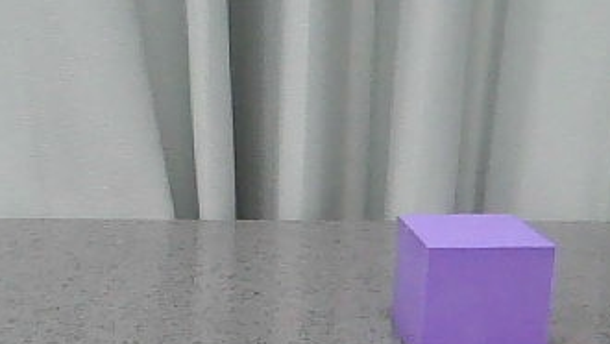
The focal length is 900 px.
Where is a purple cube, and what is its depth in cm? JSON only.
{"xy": [474, 285], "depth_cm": 41.2}
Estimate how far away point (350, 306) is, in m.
0.500
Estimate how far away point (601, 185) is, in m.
0.697
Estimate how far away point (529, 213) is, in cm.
71.2
